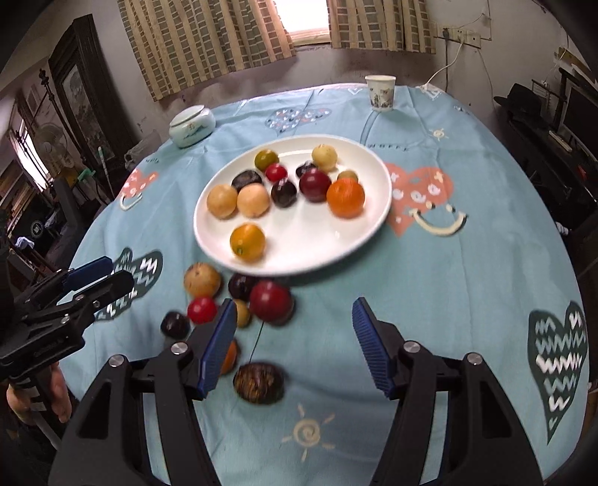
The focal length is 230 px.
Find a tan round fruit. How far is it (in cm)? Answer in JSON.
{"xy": [221, 201], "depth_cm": 28.6}
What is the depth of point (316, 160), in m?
0.31
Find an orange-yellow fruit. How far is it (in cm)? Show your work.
Location: (247, 242)
Opposite edges: (232, 252), (264, 235)
Span in the image = sqrt((264 - 232)^2 + (252 - 235)^2) = 36 px
Real span: about 3.9 cm
Distance = focal length * real span / span in the image = 230 * 3.9 / 36 = 24.9 cm
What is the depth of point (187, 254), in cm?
29.0
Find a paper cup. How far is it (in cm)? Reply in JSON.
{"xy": [380, 92], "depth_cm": 40.9}
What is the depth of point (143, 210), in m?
0.40
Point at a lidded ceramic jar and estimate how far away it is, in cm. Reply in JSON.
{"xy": [191, 125], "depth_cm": 49.6}
